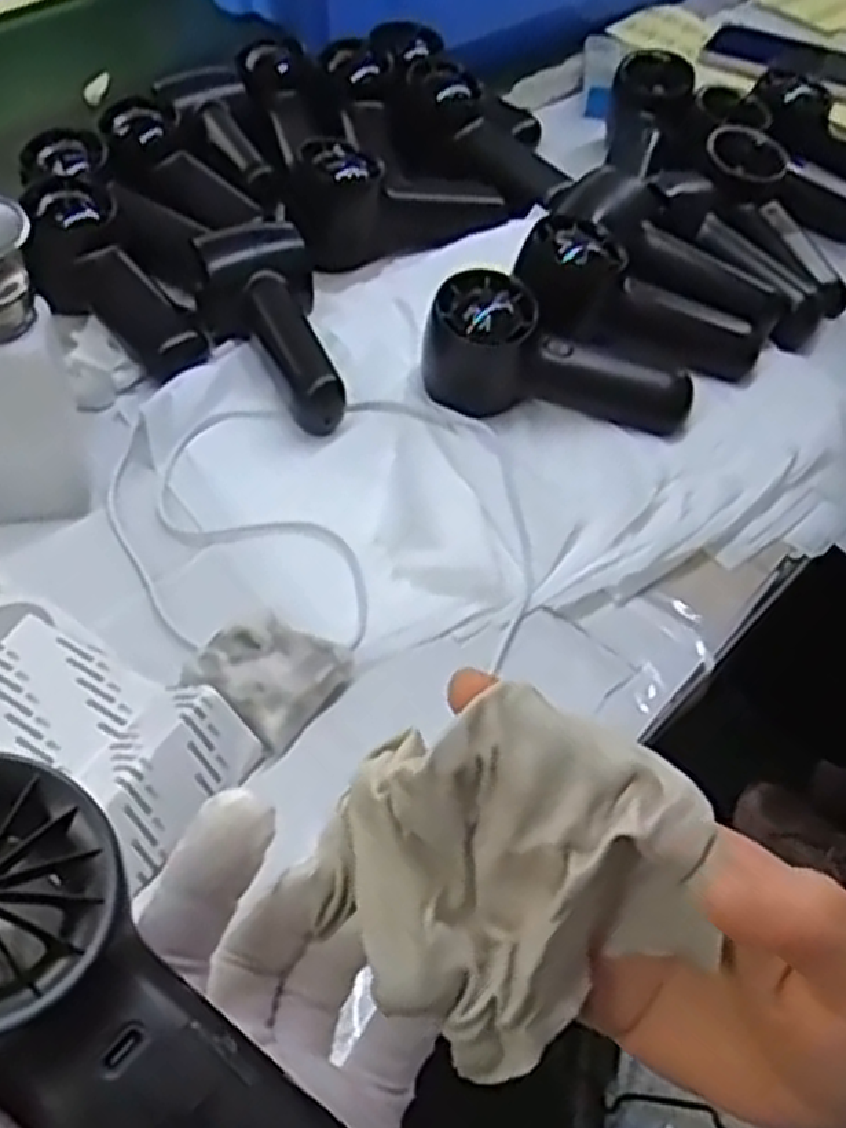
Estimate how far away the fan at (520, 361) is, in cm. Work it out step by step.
Opposite edges: (428, 313), (682, 423)
Actual size ≈ 14.9 cm
Size in pixels = √((682 − 428)² + (423 − 313)²) = 277 px
Focal length ≈ 1080 px
Depth = focal length × actual size ÷ size in pixels = 1080 × 14.9 ÷ 277 = 58.1 cm
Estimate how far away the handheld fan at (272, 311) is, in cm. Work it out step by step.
Opposite edges: (256, 218), (315, 435)
Actual size ≈ 12.6 cm
Size in pixels = √((315 − 256)² + (435 − 218)²) = 225 px
Depth = focal length × actual size ÷ size in pixels = 1080 × 12.6 ÷ 225 = 60.5 cm
